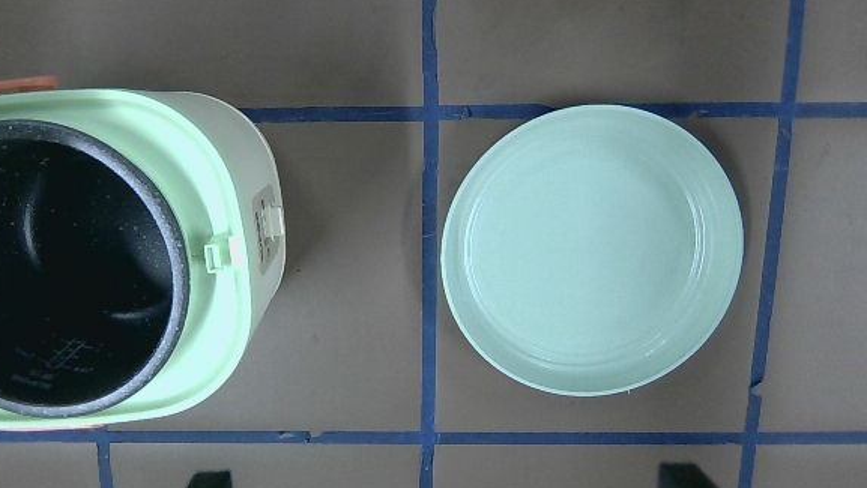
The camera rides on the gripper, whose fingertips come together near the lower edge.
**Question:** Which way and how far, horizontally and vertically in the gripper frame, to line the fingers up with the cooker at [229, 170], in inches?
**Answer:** Left: 3.4 in and up: 2.8 in.

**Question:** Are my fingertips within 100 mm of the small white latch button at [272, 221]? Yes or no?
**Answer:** No.

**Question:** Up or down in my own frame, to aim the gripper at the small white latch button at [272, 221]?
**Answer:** Up.

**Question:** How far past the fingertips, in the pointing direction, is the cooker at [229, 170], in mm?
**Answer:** 171 mm.

